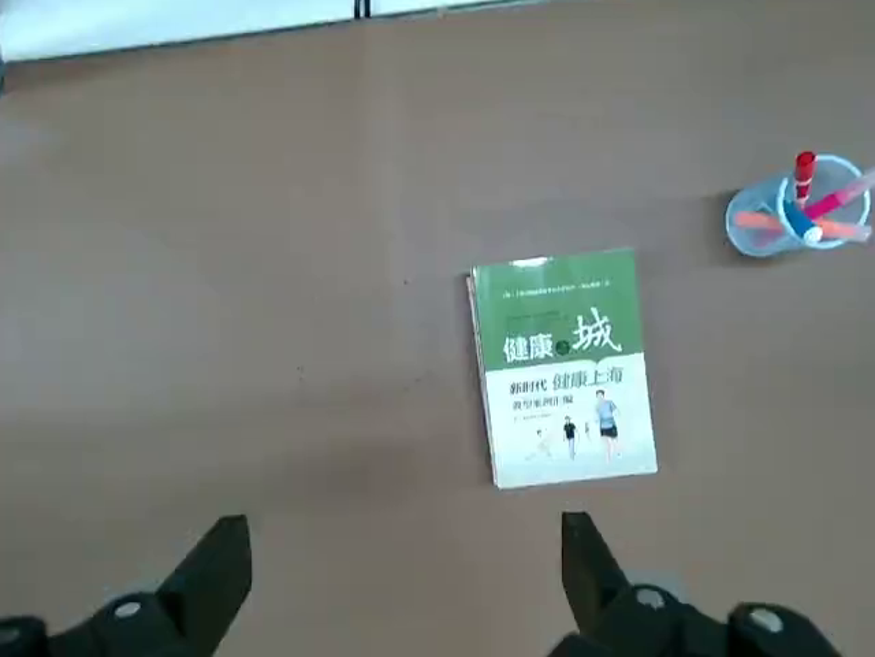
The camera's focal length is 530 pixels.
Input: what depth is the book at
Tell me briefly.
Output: Approximately 56.3 centimetres.
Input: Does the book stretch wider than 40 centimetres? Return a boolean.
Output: false
